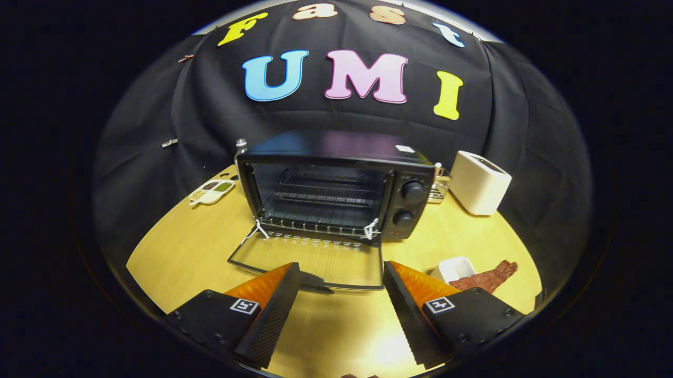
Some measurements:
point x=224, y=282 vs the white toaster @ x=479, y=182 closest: point x=224, y=282
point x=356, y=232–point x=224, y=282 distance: 0.277 m
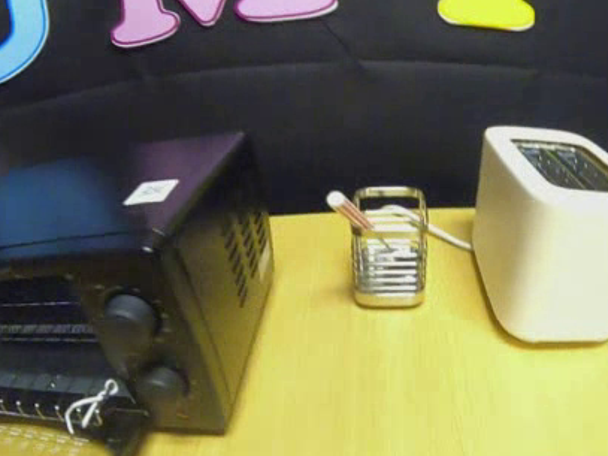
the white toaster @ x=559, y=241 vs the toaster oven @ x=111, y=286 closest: the toaster oven
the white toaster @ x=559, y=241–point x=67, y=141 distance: 0.758 m
